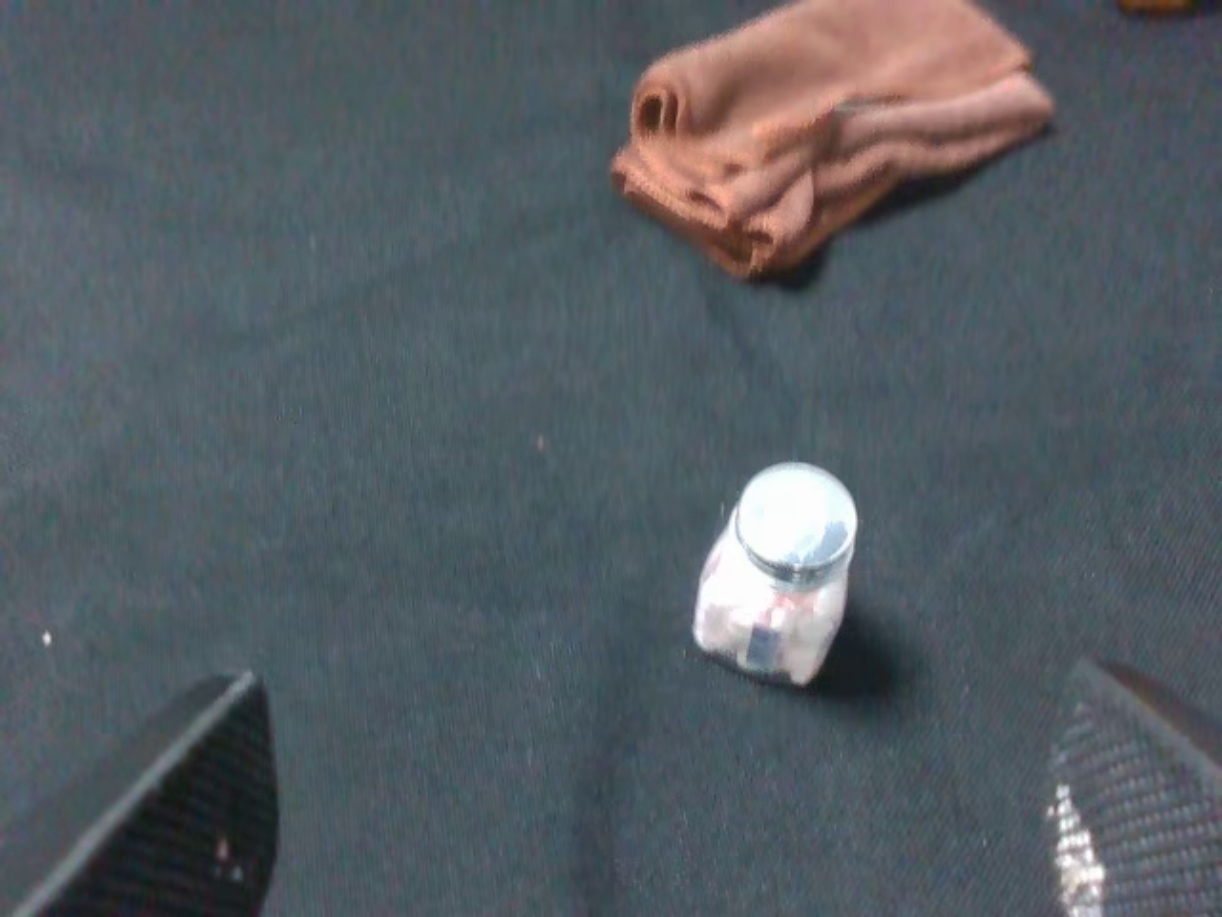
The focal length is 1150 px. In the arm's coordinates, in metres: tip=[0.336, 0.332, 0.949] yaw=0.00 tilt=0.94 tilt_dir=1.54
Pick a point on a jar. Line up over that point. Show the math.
Jar: at (774, 574)
Where the gripper would land: below the image
Gap right in the image ≈ 0.043 m
Gap up in the image ≈ 0.091 m
Image right, in the arm's axes = (cos(yaw), sin(yaw)) = (cos(0.00), sin(0.00)) = (1.000, 0.000)
Image up, in the arm's axes = (-sin(yaw), cos(yaw)) = (0.000, 1.000)
Move = gap right · image right + gap up · image up = 0.043 · (1.000, 0.000) + 0.091 · (0.000, 1.000) = (0.043, 0.091) m
New position = tip + move = (0.336, 0.332) + (0.043, 0.091) = (0.379, 0.423) m
Distance to move = √(0.043² + 0.091²) = 0.101 m
Lined up before the move (within 0.02 m)? 0.101 ≥ 0.02, so no
